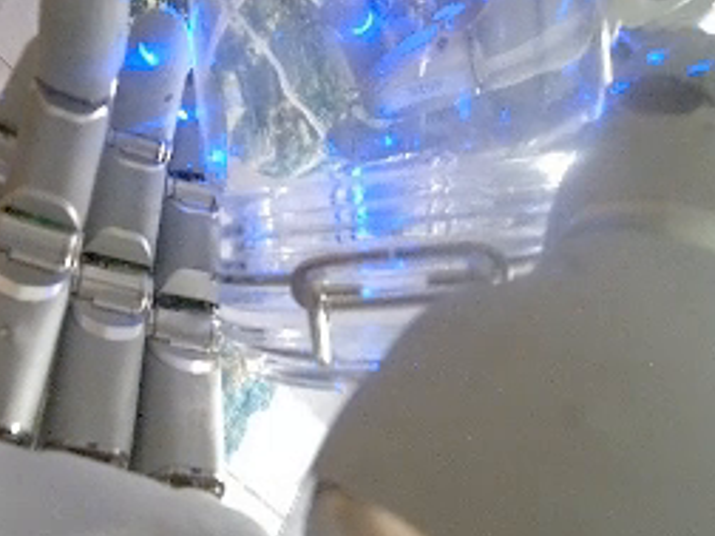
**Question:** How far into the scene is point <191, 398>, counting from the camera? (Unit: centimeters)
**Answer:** 10.4

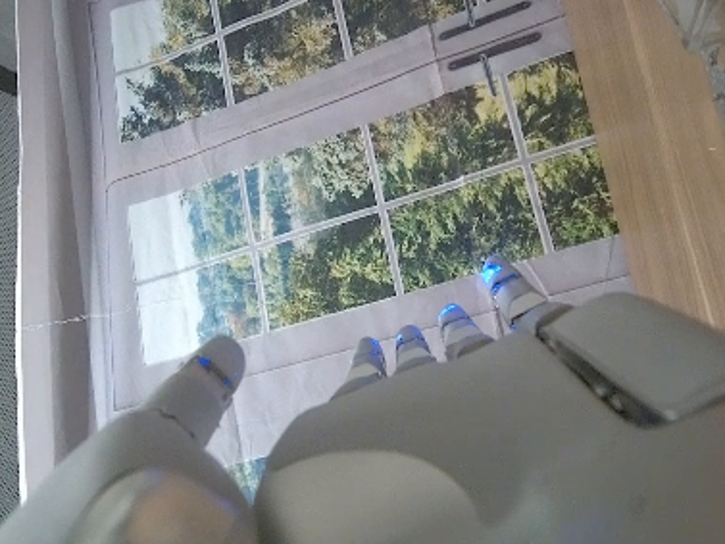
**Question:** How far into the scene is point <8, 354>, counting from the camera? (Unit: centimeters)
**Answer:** 131.2

